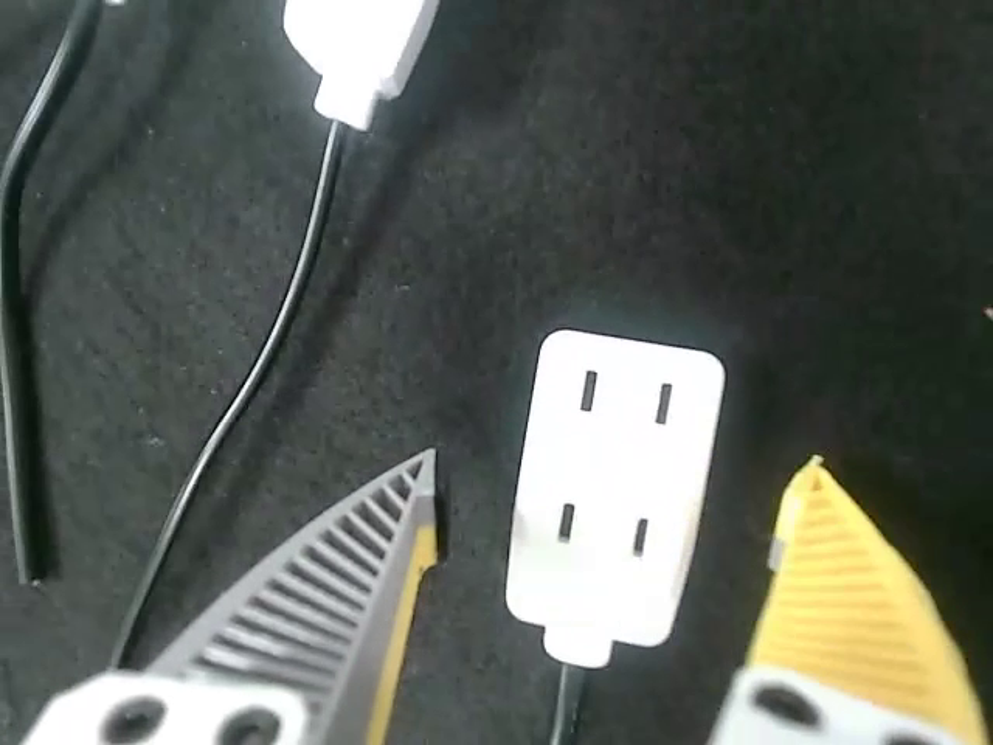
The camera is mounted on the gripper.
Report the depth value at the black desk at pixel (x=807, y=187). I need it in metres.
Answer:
0.124 metres
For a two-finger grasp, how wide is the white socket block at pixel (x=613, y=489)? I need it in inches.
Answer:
1.2 inches
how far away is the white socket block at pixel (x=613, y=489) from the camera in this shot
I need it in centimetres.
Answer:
11.5 centimetres
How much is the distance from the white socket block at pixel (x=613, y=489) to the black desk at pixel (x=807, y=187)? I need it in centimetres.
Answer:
6.3 centimetres
